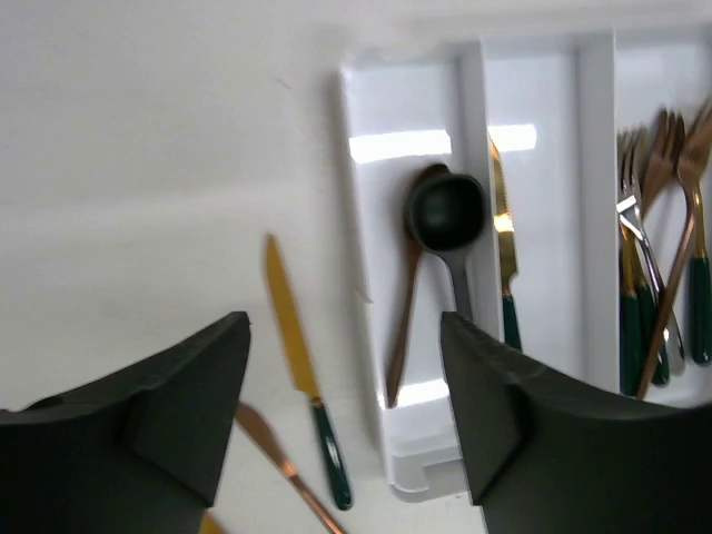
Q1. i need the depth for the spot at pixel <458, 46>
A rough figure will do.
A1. 248 mm

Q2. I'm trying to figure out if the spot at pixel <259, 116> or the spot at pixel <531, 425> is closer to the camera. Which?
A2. The spot at pixel <531, 425>

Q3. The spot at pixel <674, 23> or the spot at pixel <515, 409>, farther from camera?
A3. The spot at pixel <674, 23>

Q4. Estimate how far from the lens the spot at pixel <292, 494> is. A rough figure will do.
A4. 304 mm

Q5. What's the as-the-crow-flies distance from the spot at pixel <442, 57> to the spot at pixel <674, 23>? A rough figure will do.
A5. 146 mm

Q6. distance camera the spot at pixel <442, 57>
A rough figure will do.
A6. 260 mm

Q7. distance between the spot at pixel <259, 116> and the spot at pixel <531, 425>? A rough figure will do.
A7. 236 mm

